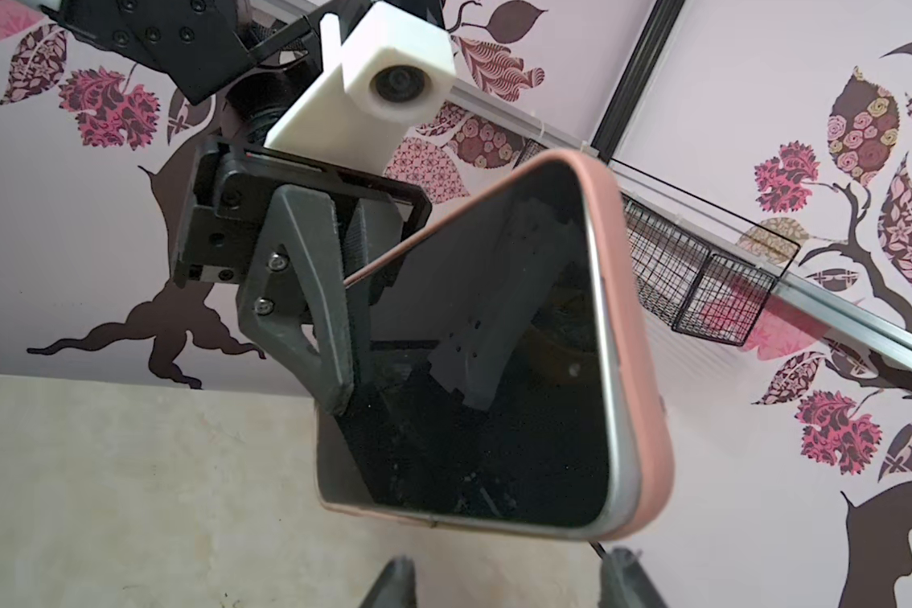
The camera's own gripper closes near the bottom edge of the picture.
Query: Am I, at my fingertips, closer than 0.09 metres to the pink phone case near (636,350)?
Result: yep
